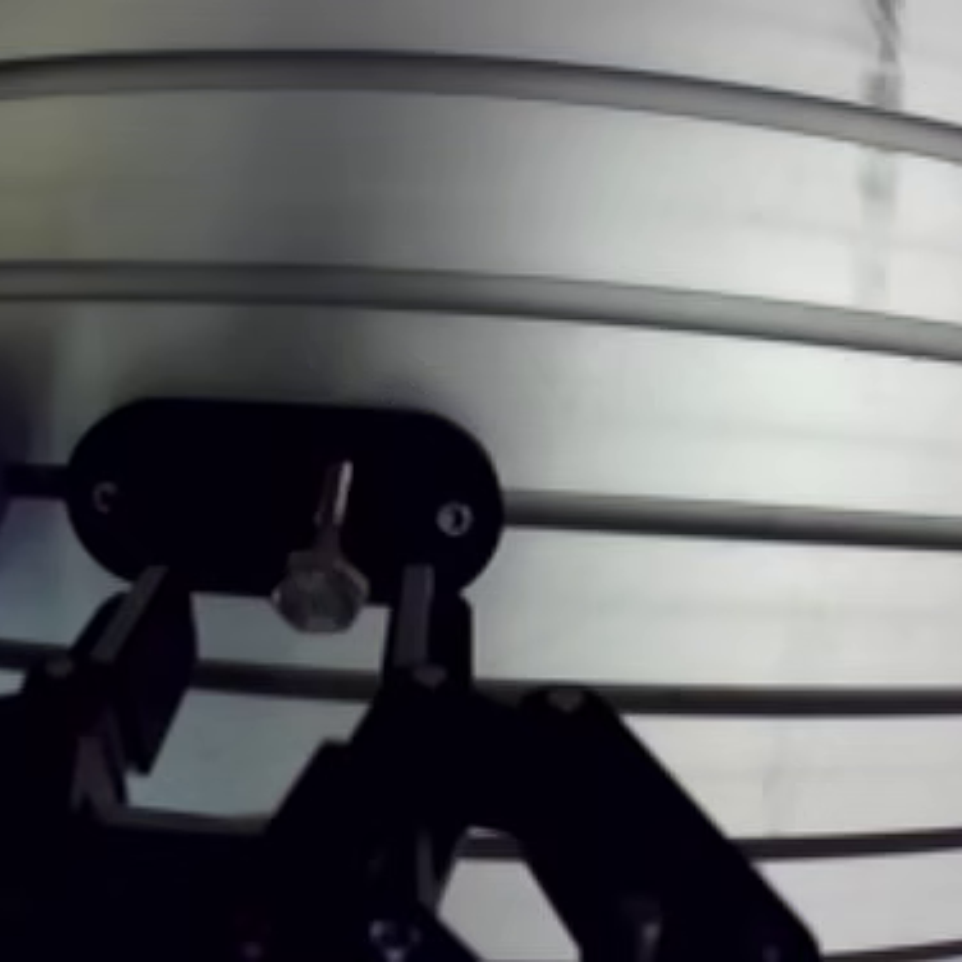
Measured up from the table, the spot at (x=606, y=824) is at 13 cm.
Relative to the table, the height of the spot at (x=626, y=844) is 14 cm.
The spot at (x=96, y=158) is 0 cm above the table.
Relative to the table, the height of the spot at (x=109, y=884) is 15 cm.
